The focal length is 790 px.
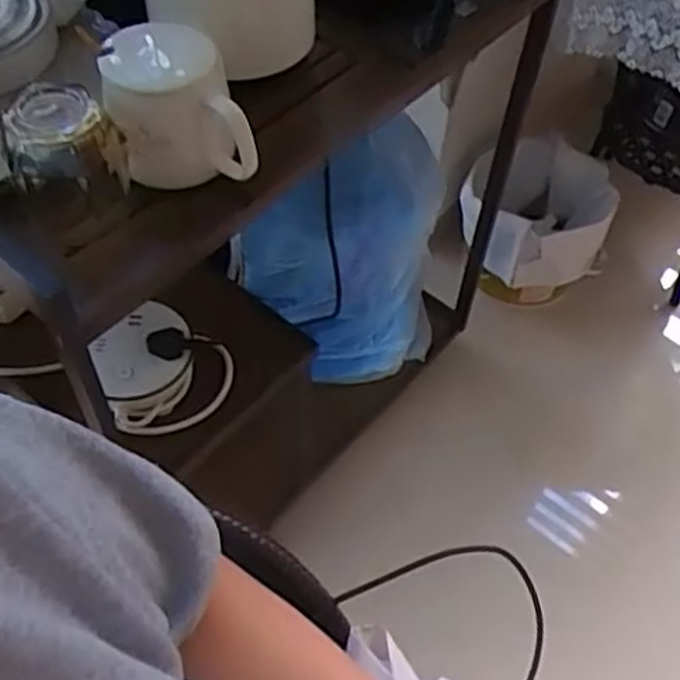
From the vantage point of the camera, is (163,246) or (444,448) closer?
(163,246)

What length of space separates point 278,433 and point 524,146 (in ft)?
2.29

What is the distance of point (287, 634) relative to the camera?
17.98 inches

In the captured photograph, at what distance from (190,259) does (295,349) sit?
10.38 inches

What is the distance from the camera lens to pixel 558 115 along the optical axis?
63.17 inches

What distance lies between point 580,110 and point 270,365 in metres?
1.07

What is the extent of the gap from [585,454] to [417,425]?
401 millimetres

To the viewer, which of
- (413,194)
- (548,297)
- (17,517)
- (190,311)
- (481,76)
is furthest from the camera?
(548,297)

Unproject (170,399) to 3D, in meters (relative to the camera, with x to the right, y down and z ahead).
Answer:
(-0.165, 0.058, 0.777)

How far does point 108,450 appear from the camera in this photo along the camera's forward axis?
0.40 m

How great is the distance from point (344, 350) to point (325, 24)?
482 millimetres

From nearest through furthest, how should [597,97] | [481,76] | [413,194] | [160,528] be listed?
[160,528]
[413,194]
[481,76]
[597,97]

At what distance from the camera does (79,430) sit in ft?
1.28

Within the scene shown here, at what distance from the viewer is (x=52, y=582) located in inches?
12.78

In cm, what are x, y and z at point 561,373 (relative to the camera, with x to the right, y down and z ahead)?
(45.7, 6.8, 163.0)

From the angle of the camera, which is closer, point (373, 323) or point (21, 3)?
point (21, 3)

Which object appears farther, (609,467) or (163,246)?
(609,467)

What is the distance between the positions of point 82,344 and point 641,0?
783mm

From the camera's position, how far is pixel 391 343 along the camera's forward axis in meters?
1.14

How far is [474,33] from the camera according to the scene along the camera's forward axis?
0.71 meters

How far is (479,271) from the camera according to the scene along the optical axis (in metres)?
1.24

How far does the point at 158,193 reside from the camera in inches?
23.08

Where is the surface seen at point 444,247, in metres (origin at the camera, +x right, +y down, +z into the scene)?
(0.189, -0.166, 1.419)
